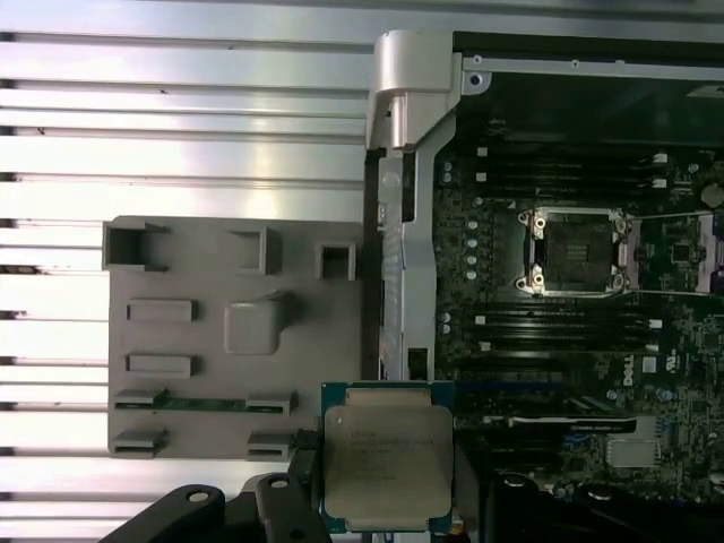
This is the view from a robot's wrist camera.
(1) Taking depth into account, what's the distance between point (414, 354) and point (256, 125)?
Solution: ~26.1cm.
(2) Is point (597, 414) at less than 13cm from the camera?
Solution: No.
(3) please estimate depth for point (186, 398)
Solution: ~38.1cm.
